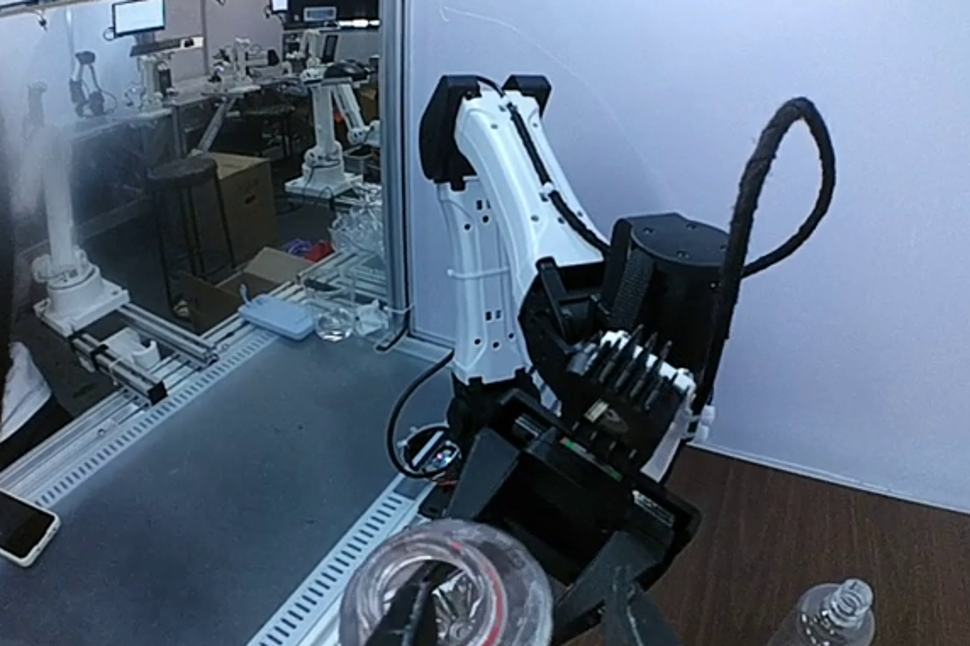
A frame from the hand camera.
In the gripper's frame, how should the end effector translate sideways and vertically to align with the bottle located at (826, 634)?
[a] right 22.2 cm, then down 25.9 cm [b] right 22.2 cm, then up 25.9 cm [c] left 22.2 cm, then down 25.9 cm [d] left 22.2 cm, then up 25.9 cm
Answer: a
